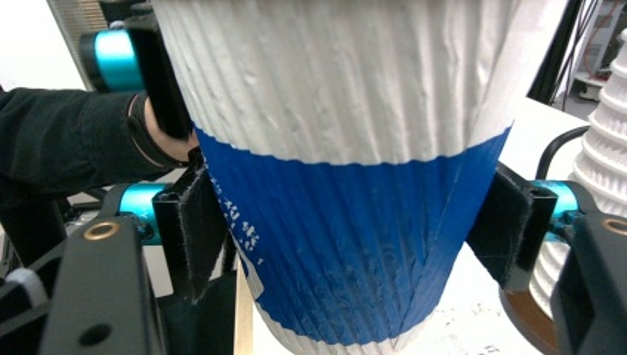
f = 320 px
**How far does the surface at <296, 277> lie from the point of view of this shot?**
0.074 metres

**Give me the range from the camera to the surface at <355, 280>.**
0.071 metres

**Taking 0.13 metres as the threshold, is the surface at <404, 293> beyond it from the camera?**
No

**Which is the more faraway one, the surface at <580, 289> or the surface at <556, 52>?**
The surface at <556, 52>

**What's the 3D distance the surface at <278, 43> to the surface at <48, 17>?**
2.667 metres

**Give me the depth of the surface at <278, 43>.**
0.045 metres

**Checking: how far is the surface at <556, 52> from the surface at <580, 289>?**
1.478 metres

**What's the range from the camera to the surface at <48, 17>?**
1.945 metres

